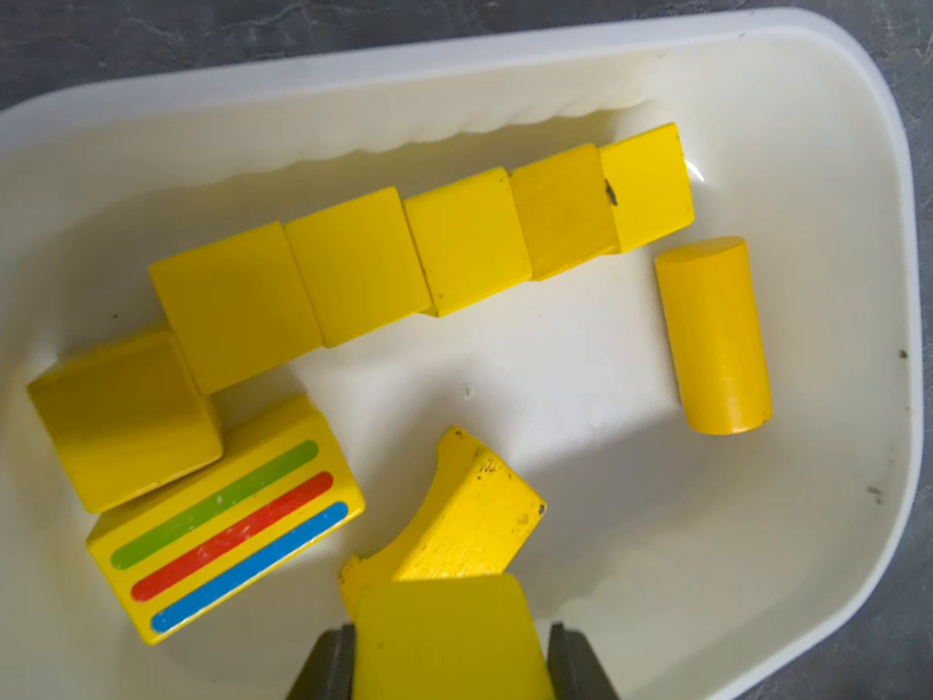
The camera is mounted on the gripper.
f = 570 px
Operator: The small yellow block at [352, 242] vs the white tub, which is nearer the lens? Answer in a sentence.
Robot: The small yellow block is nearer.
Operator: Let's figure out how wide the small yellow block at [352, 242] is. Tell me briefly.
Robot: Something like 3 cm.
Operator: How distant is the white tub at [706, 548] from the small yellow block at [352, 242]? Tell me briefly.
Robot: Best guess: 16 cm.
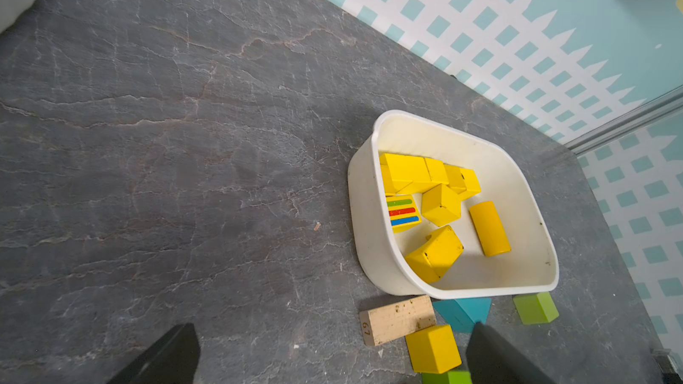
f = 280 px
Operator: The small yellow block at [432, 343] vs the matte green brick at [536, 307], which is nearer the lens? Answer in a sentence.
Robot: The small yellow block is nearer.
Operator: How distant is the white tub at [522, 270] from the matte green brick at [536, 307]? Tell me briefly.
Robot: Best guess: 5 cm.
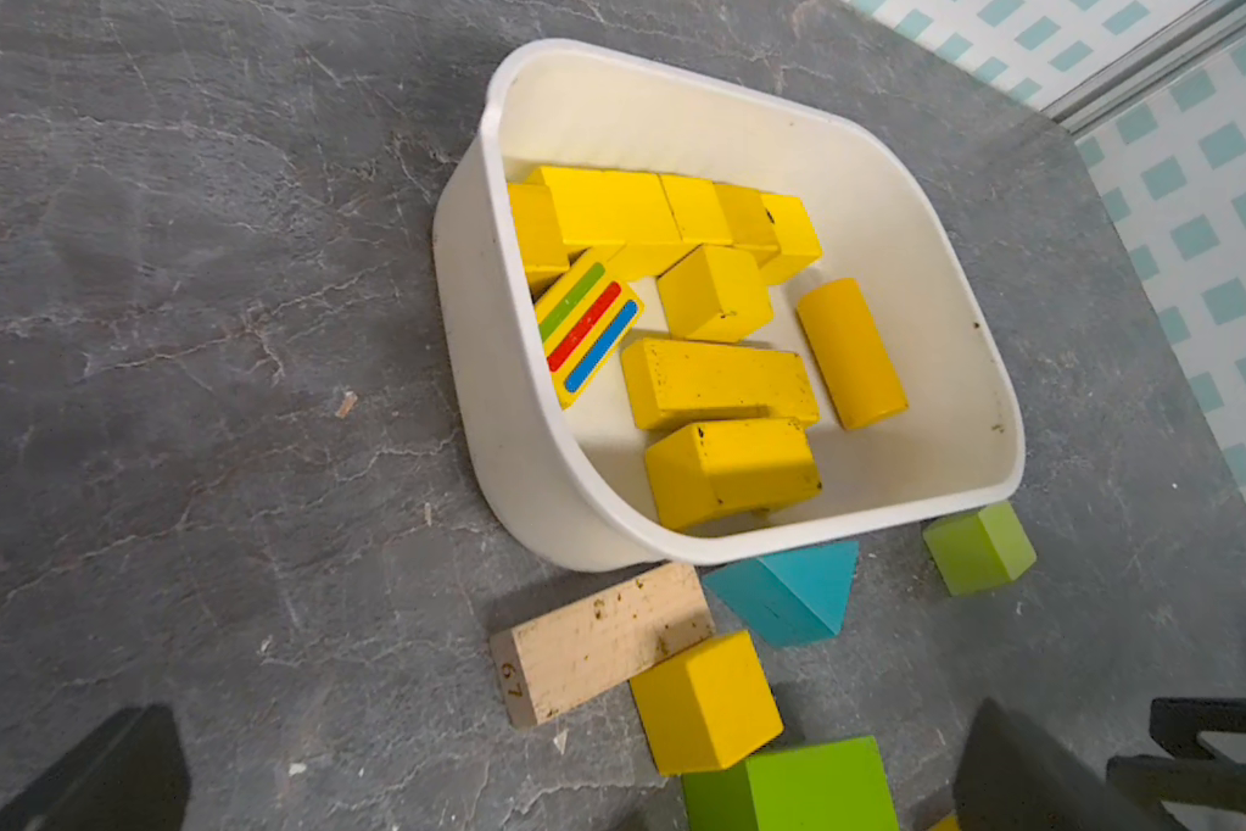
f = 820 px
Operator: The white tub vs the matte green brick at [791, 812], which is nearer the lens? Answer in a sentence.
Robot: The matte green brick is nearer.
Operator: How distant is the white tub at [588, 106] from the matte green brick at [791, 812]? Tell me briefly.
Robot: Best guess: 22 cm.
